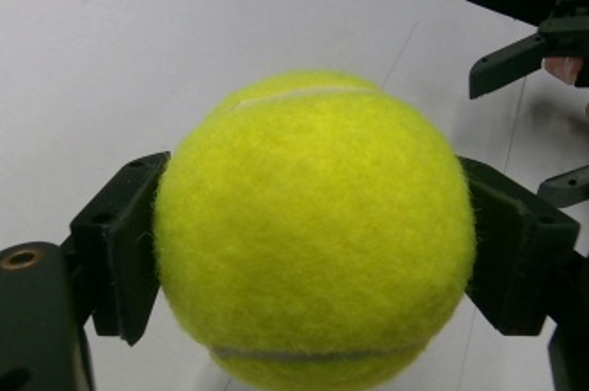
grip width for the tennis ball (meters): 0.065
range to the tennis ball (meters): 0.068
